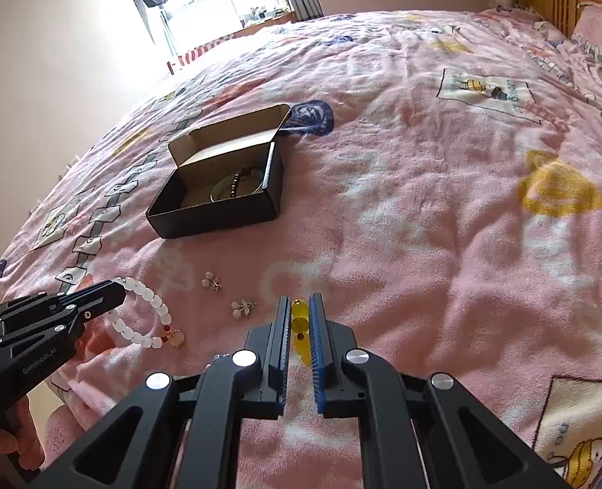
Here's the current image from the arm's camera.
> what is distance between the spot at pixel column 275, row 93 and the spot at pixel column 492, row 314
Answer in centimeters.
51.3 cm
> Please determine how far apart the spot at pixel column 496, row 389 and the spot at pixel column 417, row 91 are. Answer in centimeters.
41.8 cm
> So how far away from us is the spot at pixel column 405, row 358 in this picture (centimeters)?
16.7 cm
